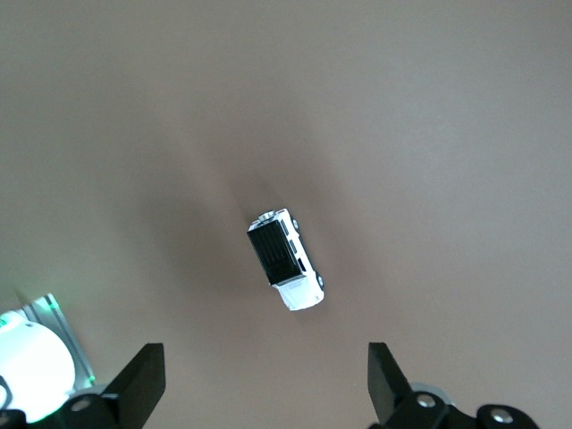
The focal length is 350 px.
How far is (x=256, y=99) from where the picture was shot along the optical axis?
16.74 inches

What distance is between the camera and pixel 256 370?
493 millimetres

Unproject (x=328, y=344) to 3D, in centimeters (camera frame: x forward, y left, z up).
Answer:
(46.3, -5.3, -16.9)

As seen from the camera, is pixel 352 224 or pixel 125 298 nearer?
pixel 352 224

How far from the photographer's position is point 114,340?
1.762 ft

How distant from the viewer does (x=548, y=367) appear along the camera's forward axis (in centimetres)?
40.8

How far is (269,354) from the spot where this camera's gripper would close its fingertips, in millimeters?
345

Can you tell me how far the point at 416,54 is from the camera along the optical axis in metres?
0.379

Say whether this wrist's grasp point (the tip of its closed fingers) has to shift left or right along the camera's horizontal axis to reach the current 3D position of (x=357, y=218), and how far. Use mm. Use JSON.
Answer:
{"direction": "right", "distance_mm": 94}

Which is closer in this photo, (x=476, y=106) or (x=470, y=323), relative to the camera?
(x=476, y=106)

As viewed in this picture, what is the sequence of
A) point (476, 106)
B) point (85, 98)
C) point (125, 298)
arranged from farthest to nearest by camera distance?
point (125, 298), point (85, 98), point (476, 106)

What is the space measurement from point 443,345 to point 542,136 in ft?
0.873

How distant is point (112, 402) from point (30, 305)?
577 millimetres

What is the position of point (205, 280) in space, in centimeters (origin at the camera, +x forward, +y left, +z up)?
(48.5, 11.7, -8.7)

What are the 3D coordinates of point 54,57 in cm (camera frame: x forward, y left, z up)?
(47.2, 32.3, 22.1)

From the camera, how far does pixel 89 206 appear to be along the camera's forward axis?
0.503 meters

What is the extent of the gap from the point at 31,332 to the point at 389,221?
575 millimetres

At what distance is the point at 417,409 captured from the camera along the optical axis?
0.327ft

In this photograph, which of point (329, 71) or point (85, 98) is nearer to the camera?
point (329, 71)

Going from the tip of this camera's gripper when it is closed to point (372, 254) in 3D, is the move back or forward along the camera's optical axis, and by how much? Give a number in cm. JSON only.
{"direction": "forward", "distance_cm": 26.5}

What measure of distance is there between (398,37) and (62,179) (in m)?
0.492

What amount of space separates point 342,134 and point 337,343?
271 millimetres

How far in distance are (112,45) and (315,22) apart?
0.269m

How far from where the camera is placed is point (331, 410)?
0.479 m

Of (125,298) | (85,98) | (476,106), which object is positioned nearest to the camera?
(476,106)

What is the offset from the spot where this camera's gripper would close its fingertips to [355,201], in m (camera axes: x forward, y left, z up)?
(0.258, -0.091, 0.083)

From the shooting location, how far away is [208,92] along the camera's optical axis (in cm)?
43.6
